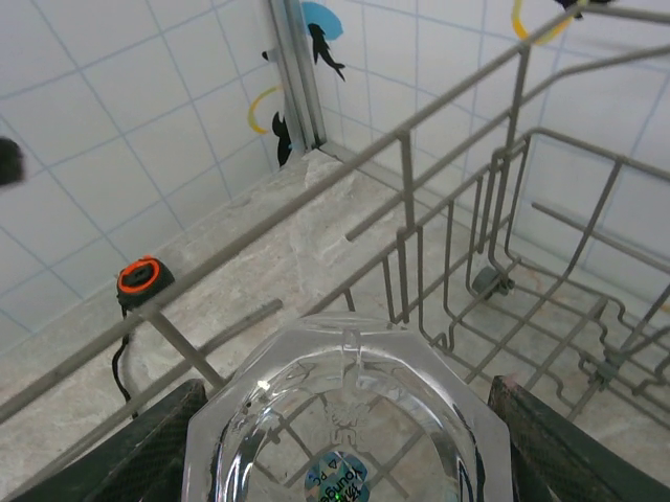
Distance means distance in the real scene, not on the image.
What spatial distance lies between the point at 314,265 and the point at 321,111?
27.0 cm

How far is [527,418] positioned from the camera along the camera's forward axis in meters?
0.073

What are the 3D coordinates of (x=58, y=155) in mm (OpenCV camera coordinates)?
(-298, -102, 430)

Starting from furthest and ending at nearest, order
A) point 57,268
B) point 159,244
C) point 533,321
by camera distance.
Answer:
point 159,244
point 57,268
point 533,321

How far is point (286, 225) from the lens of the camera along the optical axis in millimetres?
501

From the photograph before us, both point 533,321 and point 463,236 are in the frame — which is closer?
point 533,321

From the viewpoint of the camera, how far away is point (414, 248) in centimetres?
44.6

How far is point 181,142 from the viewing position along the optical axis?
51.7 cm

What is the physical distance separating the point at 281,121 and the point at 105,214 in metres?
0.272

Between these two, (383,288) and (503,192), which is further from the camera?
(383,288)

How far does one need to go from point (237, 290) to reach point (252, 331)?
58mm

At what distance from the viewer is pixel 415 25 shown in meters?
0.397

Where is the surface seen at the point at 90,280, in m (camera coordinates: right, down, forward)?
(-0.320, 0.038, 0.524)

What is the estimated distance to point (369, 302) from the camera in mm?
409

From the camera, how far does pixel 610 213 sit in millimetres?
363

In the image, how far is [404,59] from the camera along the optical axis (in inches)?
17.00

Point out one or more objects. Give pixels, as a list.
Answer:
- clear glass [344,418]

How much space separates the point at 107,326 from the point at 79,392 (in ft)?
0.238
